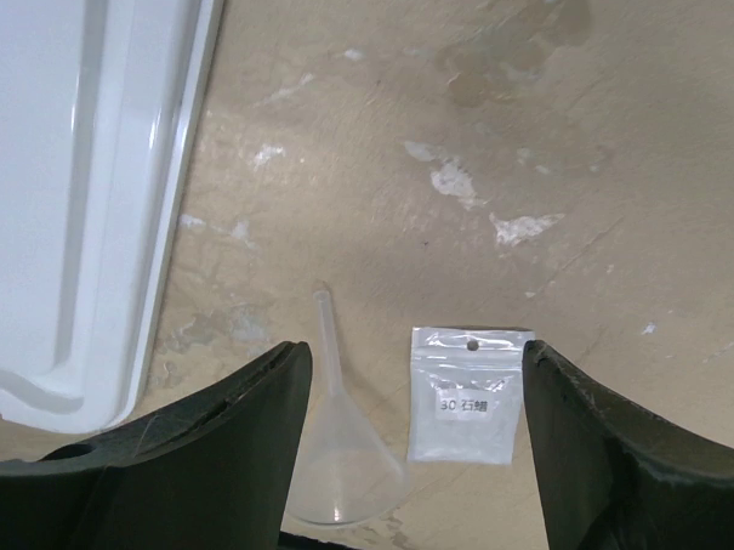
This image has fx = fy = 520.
After rotating the frame by 180°, which direction from the small plastic packet @ <465, 361>, left or right, would you look to find the white lid?
[A] right [B] left
[A] right

Would the camera flash's light be weaker by the time it reached the small plastic packet @ <465, 361> than at the white lid?
[A] yes [B] no
[A] yes

To centre the white lid in the photo, should the white lid be slid right or left, as seen from the camera?
[A] right [B] left
[A] right

Would the white lid need a longer hook than the small plastic packet @ <465, 361> to pull it in to the camera?
[A] no [B] yes
[A] no

